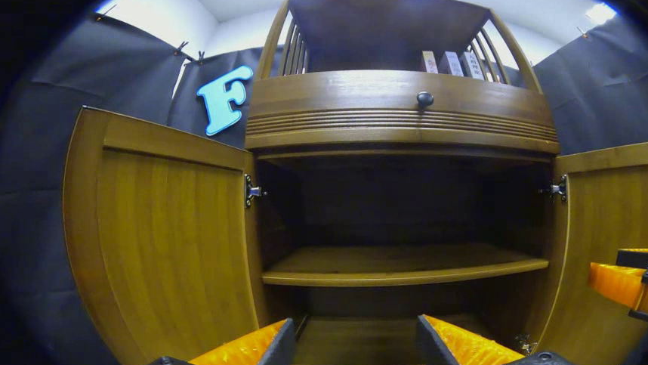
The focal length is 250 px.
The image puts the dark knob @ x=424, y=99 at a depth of 0.307 m.
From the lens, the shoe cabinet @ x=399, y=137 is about 0.315 m away.
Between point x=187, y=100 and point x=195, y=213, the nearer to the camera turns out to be point x=195, y=213.
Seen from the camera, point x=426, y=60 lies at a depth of 0.559 m.
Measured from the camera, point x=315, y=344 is 0.453 m away.
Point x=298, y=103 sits 0.342 m from the camera.
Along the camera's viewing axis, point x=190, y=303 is 0.190 m out.
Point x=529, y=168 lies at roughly 0.347 m from the camera.
